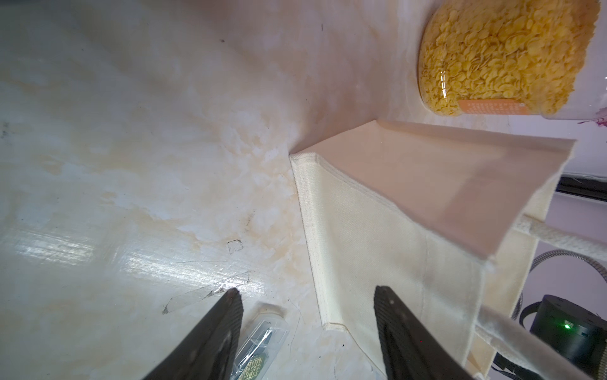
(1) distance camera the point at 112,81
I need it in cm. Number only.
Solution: 12
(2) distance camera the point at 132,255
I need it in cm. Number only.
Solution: 14
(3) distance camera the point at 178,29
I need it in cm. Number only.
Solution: 13
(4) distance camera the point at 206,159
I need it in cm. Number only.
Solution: 16
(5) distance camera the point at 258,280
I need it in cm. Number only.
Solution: 21
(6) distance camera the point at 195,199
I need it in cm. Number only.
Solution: 16
